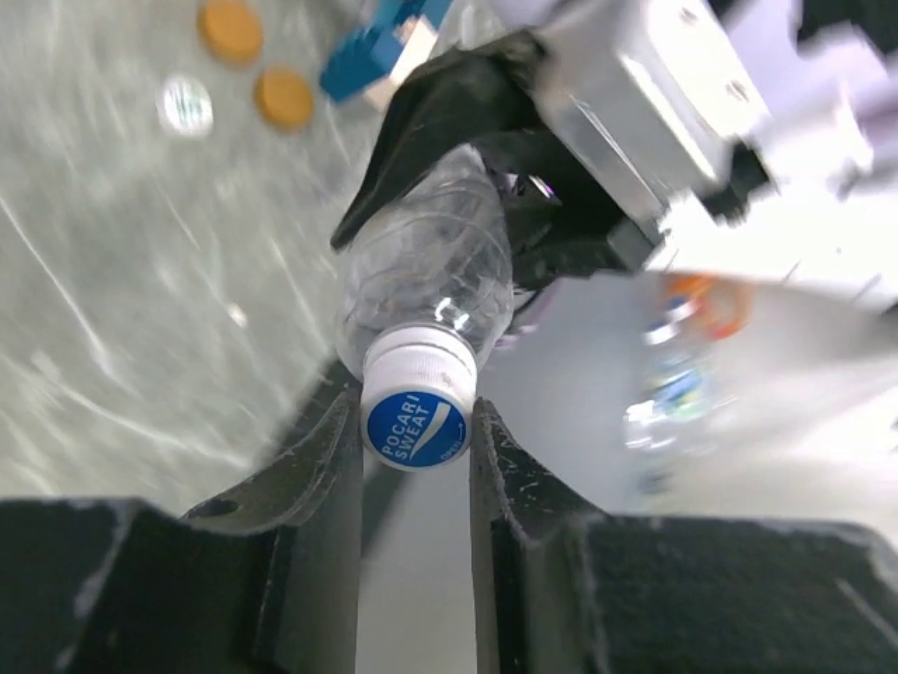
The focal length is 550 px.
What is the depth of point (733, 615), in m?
0.030
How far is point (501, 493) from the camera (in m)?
0.082
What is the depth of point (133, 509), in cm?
3.7
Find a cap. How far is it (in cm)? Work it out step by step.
Pixel: (418, 372)
Edges: (413, 469), (423, 326)
Apparent span = √((423 − 413)² + (469 − 326)²) = 143 px
Actual span ≈ 3.6 cm
Depth = focal length × actual span ÷ apparent span = 550 × 3.6 ÷ 143 = 13.8 cm
